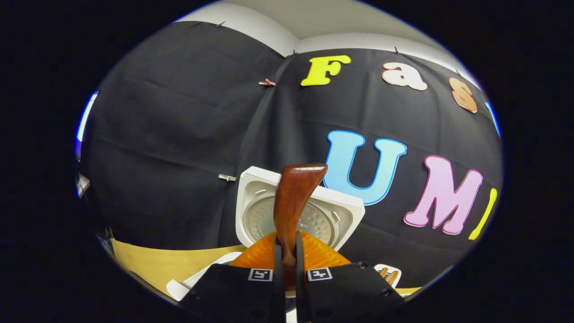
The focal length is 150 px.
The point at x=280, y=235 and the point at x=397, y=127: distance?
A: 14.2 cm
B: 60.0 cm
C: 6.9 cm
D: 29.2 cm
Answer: B
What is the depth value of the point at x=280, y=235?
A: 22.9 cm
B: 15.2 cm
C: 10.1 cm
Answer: C
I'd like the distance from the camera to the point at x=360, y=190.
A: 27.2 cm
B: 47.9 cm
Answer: B
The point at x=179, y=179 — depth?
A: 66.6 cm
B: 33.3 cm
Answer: A
